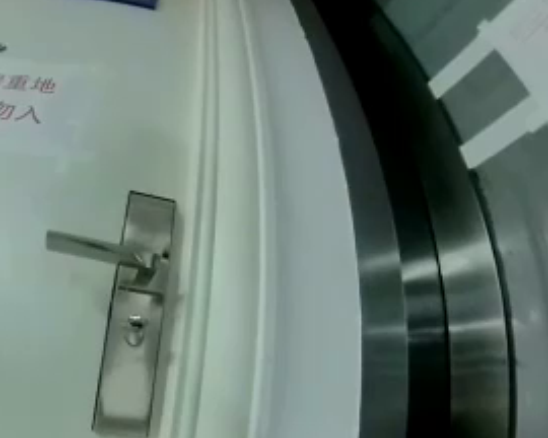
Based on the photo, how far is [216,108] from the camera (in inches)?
21.43

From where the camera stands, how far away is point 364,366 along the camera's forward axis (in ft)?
1.528

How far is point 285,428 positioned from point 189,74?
639mm

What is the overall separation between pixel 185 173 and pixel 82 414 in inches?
14.96

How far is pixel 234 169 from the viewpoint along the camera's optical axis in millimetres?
480

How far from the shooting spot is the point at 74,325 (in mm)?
288

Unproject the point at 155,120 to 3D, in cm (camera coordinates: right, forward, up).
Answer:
(-18.4, 50.7, 17.4)

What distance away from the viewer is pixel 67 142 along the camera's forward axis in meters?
0.402

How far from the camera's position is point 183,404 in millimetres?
291

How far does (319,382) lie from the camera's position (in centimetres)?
40.9

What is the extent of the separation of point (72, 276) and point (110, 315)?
7.1 cm

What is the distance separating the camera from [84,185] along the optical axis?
0.383 meters

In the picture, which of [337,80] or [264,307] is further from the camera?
[337,80]

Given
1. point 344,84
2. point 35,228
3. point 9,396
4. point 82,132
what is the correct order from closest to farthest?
1. point 9,396
2. point 35,228
3. point 82,132
4. point 344,84

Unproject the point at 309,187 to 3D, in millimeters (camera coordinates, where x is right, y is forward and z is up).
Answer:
(60, 573, 53)

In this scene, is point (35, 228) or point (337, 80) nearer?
point (35, 228)

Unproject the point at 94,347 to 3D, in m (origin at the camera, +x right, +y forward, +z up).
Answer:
(-0.200, 0.290, -0.145)

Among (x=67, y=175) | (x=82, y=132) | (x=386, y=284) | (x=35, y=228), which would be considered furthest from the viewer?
(x=386, y=284)

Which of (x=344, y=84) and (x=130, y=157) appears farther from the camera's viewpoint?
(x=344, y=84)

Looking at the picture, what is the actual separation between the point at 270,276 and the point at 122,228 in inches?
8.16

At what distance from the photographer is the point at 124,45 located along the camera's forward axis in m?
0.578

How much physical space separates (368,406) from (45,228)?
524 mm

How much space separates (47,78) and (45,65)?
0.038 meters
